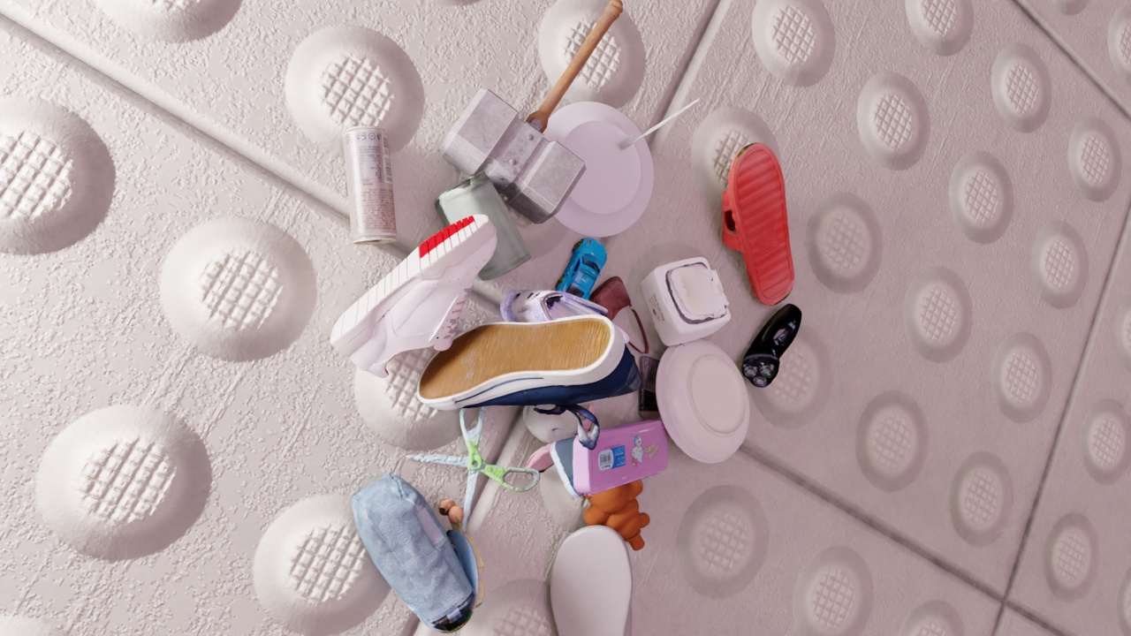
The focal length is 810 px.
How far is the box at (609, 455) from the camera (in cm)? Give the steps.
Opposite edges: (557, 472), (667, 444)
Physical span across the line of sight ≈ 14.6 cm
Span in pixels = √((667 - 557)² + (472 - 444)²) = 114 px
Distance from the camera = focal length · physical span / span in pixels = 810 · 14.6 / 114 = 103.7 cm
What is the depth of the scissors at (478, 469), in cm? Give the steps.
Opposite edges: (460, 409), (523, 492)
Physical span across the line of sight ≈ 13.1 cm
Span in pixels = √((523 - 460)² + (492 - 409)²) = 104 px
Distance from the camera = focal length · physical span / span in pixels = 810 · 13.1 / 104 = 102.0 cm
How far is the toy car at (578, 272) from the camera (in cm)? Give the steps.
Opposite edges: (595, 239), (571, 293)
Physical span across the line of sight ≈ 8.1 cm
Span in pixels = √((595 - 571)² + (293 - 239)²) = 59 px
Distance from the camera = focal length · physical span / span in pixels = 810 · 8.1 / 59 = 111.2 cm
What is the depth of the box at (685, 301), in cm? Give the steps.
Opposite edges: (673, 261), (702, 338)
Physical span across the line of sight ≈ 11.4 cm
Span in pixels = √((702 - 673)² + (338 - 261)²) = 82 px
Distance from the camera = focal length · physical span / span in pixels = 810 · 11.4 / 82 = 112.6 cm
